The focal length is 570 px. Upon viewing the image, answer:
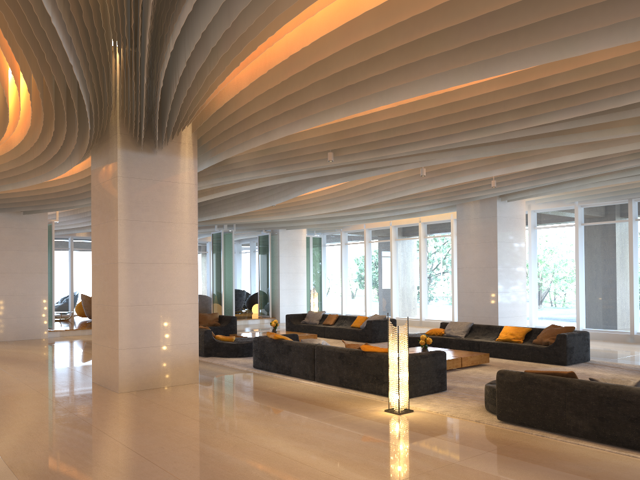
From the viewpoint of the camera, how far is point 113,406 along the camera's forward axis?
7349 millimetres

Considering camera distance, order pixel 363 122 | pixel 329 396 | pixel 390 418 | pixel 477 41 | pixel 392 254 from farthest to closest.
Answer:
pixel 392 254
pixel 363 122
pixel 329 396
pixel 390 418
pixel 477 41

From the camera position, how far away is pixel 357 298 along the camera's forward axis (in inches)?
867

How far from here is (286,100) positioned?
280 inches

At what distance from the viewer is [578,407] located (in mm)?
5448

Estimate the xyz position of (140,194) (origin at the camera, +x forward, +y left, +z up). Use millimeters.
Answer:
(8626, 2647, 665)

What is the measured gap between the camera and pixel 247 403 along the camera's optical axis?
24.4ft

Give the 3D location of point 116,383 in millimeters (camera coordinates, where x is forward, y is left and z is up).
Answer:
(8283, 2936, -2082)

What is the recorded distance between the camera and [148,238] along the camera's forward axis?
8.65 meters

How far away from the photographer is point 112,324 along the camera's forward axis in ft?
27.9

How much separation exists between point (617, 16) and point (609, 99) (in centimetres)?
221

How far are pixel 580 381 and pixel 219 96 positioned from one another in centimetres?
564

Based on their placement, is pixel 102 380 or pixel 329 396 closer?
pixel 329 396

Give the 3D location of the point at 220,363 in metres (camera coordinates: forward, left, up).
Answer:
(11.03, 1.92, -2.38)

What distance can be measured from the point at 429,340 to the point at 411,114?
423 cm

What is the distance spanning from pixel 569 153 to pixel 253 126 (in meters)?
5.10

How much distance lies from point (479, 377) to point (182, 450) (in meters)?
5.28

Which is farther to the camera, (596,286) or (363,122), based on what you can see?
(596,286)

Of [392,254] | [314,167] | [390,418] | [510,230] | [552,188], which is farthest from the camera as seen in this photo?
[392,254]

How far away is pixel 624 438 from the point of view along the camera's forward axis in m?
5.09

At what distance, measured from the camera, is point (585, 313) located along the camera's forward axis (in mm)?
14867

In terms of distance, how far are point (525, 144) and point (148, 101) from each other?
17.1 feet

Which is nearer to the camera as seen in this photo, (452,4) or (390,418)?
(452,4)
